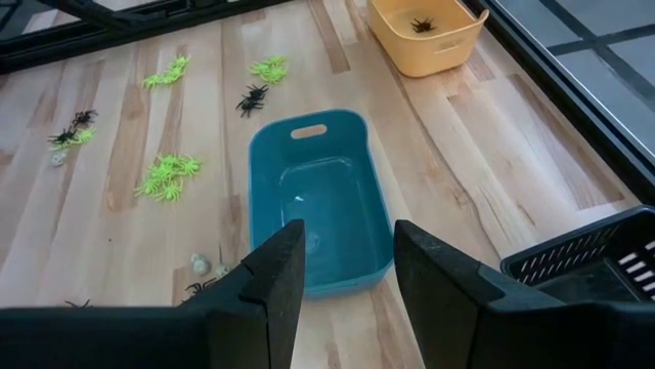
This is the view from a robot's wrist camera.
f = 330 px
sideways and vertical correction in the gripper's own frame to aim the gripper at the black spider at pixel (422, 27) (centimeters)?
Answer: right by 11.6 cm / up by 9.3 cm
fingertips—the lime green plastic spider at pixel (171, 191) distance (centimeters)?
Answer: 29.4 cm
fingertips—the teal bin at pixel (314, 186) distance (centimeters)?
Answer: 21.4 cm
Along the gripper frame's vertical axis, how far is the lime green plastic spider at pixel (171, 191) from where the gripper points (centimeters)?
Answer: down by 7.6 cm
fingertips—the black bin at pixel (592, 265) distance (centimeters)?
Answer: 23.6 cm
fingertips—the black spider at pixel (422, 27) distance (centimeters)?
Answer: 41.3 cm
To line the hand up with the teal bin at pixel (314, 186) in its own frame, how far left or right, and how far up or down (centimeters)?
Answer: left by 2.1 cm / down by 6.1 cm
